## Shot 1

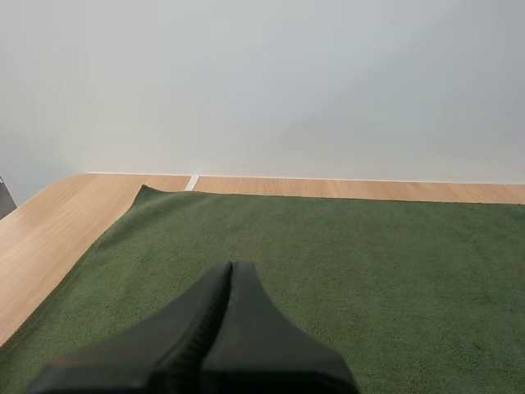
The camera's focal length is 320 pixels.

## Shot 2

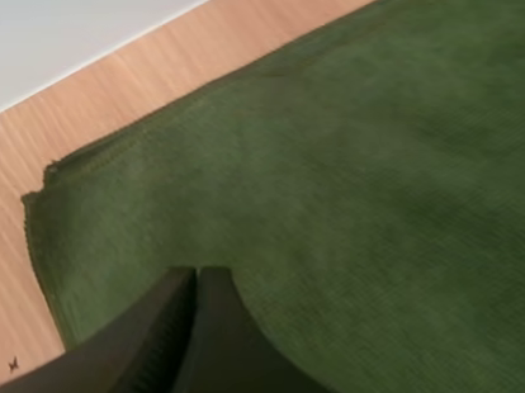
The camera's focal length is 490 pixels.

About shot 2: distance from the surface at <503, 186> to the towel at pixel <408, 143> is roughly 4.5 cm
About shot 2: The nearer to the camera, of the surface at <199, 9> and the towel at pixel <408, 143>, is the towel at pixel <408, 143>.
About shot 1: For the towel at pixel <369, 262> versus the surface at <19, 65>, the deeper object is the surface at <19, 65>.
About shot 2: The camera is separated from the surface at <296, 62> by 24.8 cm.
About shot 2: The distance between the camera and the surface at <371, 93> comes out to 24.1 cm.
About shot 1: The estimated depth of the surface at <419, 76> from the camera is 40.7 cm.
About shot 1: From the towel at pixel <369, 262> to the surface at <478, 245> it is 13.5 cm.
